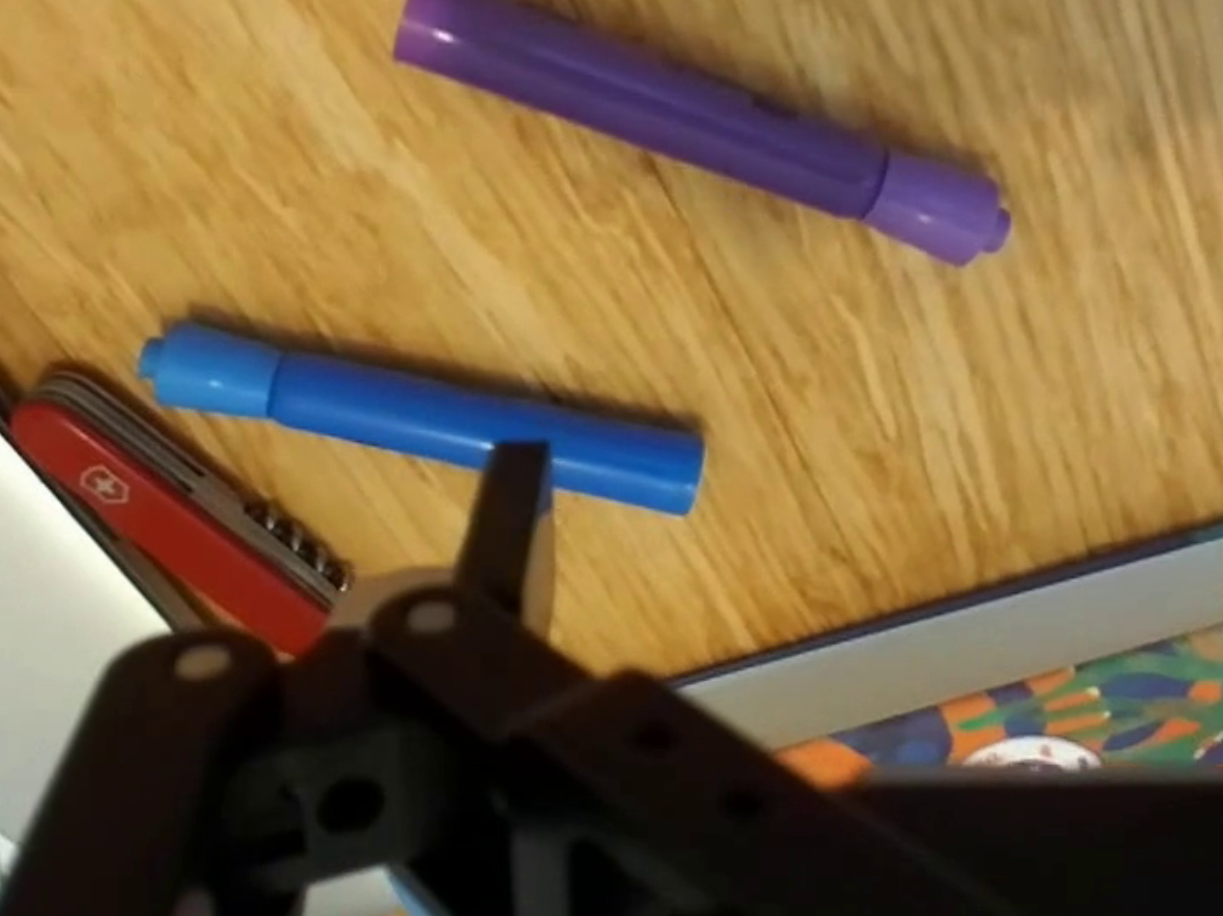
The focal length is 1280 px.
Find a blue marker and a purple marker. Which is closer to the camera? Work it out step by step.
Blue marker: at (422, 417), depth: about 27.7 cm
Purple marker: at (701, 115), depth: about 24.2 cm
Comparison: 24.2 < 27.7
Answer: purple marker
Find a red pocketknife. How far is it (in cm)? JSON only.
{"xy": [169, 525], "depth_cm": 28.3}
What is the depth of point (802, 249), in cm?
27.0
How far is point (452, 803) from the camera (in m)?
0.117
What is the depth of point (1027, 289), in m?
0.273
